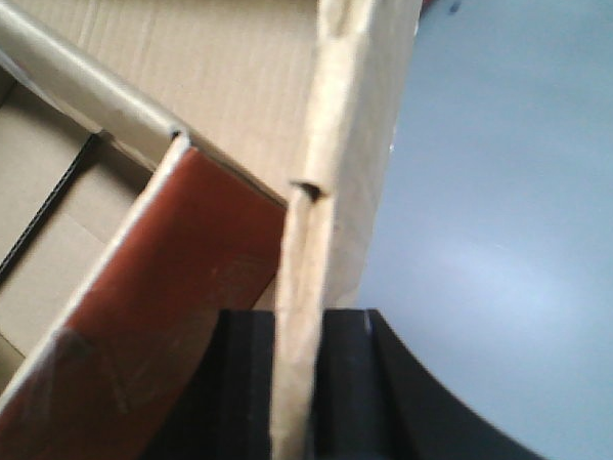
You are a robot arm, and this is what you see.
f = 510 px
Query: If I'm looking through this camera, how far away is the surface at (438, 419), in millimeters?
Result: about 73 mm
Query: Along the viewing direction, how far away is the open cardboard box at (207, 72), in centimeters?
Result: about 27.9 cm
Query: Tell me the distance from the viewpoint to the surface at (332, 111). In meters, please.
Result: about 0.096 m
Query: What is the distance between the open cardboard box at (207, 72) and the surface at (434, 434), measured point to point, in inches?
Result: about 9.8 in
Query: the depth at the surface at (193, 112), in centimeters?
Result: about 27.8 cm
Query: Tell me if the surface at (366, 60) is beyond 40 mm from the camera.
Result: yes
